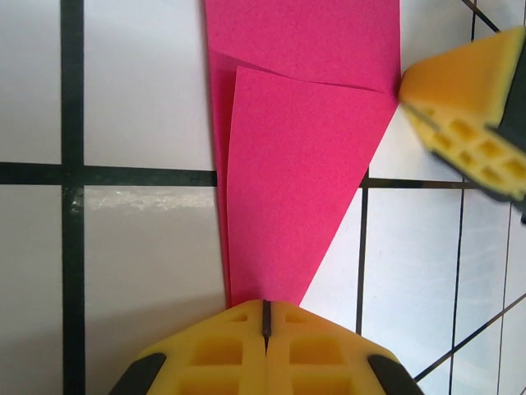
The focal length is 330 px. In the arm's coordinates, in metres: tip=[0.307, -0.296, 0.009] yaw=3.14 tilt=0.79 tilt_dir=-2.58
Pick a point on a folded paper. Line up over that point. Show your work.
Folded paper: pixel (296, 165)
Going straight down, the gripper lands at: (258, 314)
Gap right in the image ≈ 0.014 m
Gap up in the image ≈ 0.044 m
Image right, in the arm's axes = (cos(yaw), sin(yaw)) = (cos(3.14), sin(3.14)) = (-1.000, 0.002)
Image up, in the arm's axes = (-sin(yaw), cos(yaw)) = (-0.002, -1.000)
Move = gap right · image right + gap up · image up = 0.014 · (-1.000, 0.002) + 0.044 · (-0.002, -1.000) = (-0.014, -0.044) m
Goal = tip + move = (0.307, -0.296) + (-0.014, -0.044) = (0.293, -0.340) m
Distance to move = √((-0.014)² + (-0.044)²) = 0.046 m
Lined up to begin with (within 0.02 m)? 0.046 ≥ 0.02, so no
